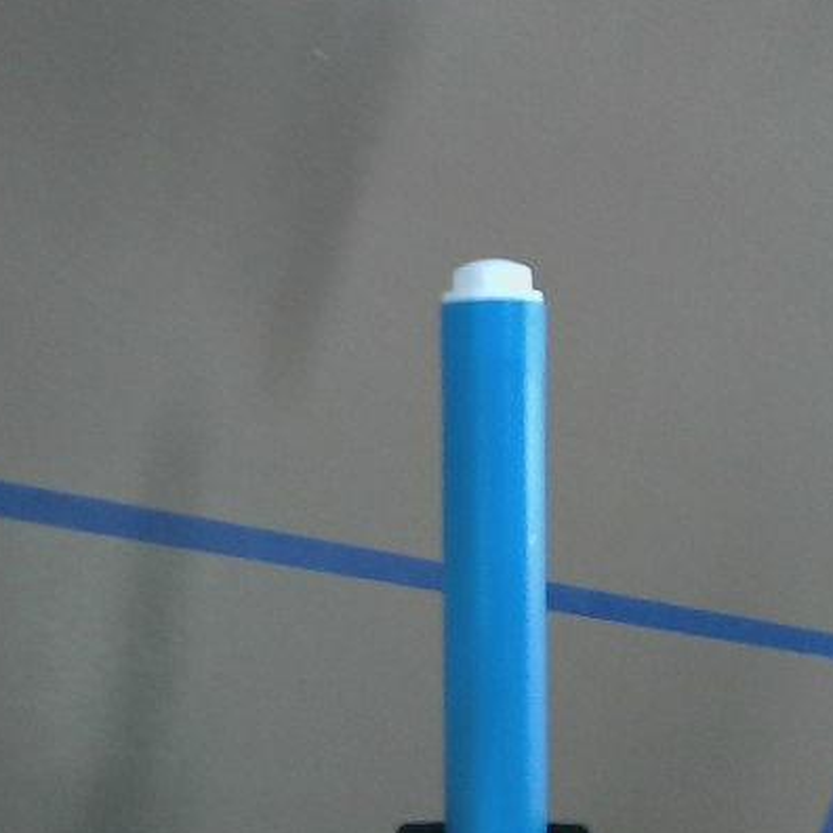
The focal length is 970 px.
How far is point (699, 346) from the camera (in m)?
0.312
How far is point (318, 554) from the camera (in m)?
0.290
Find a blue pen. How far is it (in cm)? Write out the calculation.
Position in the image: (495, 303)
Opposite edges: (443, 560), (542, 560)
Apparent span = 542 − 443 = 99 px
True span ≈ 1.3 cm
Distance from the camera = focal length × true span ÷ apparent span = 970 × 1.3 ÷ 99 = 12.7 cm
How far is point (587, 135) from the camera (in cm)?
28.8
